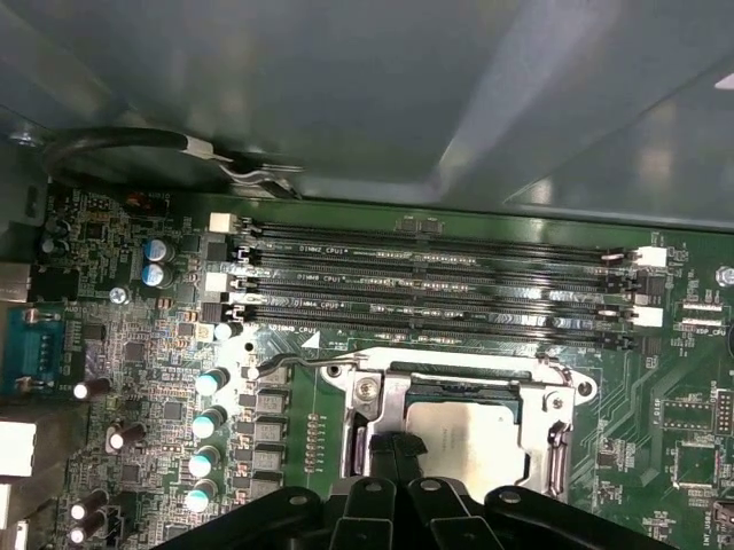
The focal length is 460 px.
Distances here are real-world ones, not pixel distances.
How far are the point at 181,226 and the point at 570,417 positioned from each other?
16.0cm

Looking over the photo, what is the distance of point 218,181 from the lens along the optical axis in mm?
157

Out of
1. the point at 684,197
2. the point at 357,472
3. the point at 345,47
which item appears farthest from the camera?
the point at 357,472

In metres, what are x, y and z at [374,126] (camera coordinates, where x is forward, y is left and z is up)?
(0.106, -0.002, 0.036)

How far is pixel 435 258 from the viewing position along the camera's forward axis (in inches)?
6.66

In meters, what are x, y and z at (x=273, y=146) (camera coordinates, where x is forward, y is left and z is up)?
(0.128, 0.026, 0.038)

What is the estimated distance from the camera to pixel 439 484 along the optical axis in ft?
0.382

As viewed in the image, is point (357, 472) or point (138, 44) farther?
point (357, 472)

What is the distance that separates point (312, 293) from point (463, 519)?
9.5 cm

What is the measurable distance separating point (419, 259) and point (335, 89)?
0.089m

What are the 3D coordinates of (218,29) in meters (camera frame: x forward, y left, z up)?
(0.072, 0.023, 0.040)

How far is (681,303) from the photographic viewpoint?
171 mm

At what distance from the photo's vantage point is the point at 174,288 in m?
0.170

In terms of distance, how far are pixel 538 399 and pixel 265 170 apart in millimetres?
124

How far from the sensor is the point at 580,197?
0.476ft

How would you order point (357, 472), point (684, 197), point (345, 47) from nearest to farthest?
point (345, 47), point (684, 197), point (357, 472)

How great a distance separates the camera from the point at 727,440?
170 mm

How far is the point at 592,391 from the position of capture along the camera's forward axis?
0.169m

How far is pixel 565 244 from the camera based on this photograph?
170 millimetres

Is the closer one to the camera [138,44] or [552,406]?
[138,44]

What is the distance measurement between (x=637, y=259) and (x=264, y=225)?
13.2 centimetres

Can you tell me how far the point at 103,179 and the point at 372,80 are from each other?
104mm
